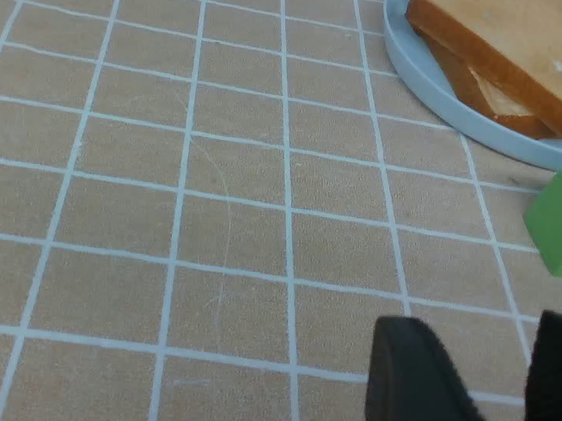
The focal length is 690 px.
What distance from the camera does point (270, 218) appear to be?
307 mm

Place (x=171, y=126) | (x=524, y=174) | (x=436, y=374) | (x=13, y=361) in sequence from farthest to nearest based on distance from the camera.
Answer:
(x=524, y=174) > (x=171, y=126) > (x=13, y=361) > (x=436, y=374)

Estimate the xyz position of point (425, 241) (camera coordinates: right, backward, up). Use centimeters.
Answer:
(6.6, -32.4, -1.4)

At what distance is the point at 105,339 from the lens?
243mm

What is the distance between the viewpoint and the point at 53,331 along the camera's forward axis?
0.239m

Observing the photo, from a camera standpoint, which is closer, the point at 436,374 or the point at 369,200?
the point at 436,374

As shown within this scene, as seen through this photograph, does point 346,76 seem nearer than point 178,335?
No

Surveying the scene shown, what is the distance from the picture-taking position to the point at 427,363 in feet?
0.331

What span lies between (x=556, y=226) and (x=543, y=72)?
97 mm

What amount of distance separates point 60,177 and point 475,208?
0.199m

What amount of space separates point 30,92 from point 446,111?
21.8 centimetres

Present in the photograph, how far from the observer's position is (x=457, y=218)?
34.1 centimetres

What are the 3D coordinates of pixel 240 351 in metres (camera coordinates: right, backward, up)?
(-0.015, -0.256, -0.052)

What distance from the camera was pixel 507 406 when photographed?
27.3 cm

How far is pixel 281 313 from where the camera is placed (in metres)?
0.273

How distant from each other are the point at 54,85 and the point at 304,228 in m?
0.141

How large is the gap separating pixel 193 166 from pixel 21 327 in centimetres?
11.3

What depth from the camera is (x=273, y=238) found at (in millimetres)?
299

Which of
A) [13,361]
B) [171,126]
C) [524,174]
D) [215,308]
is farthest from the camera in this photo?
[524,174]

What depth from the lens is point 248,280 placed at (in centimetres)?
28.0

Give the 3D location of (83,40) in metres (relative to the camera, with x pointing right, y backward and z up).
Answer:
(-0.105, -0.359, 0.091)

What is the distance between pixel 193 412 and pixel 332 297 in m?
0.080
